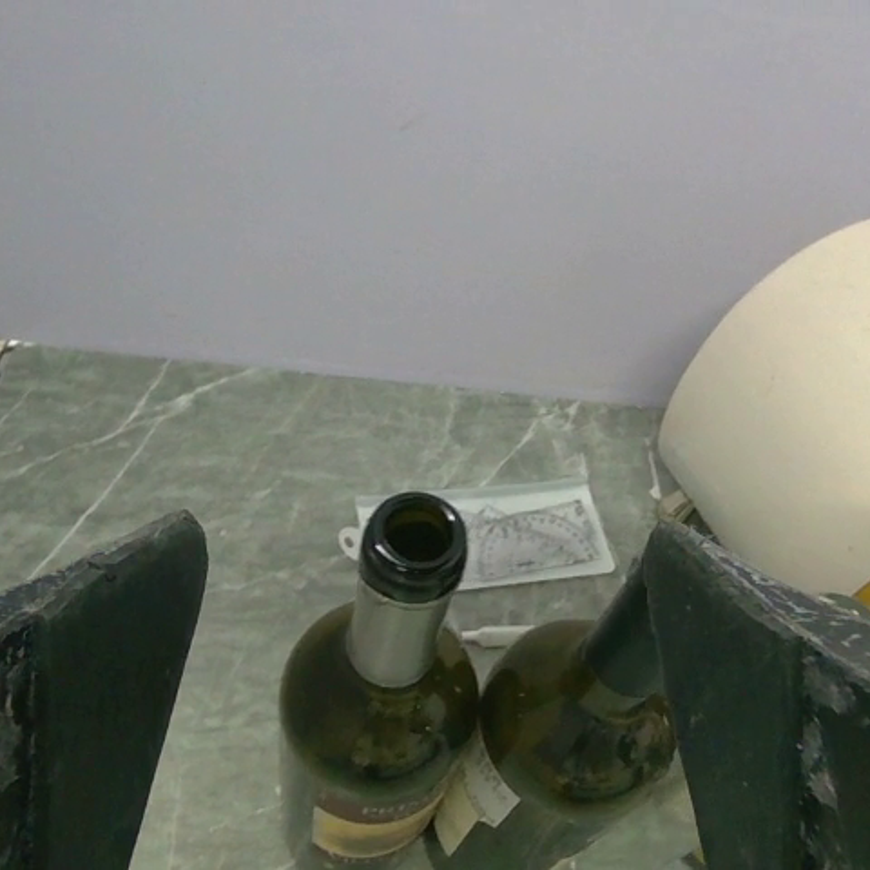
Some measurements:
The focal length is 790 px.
The gripper is, relative to the bottle at (x=379, y=680) in this image, on the right.
In the image, the sideways direction away from the paper tag at (x=481, y=798) for the gripper is left.
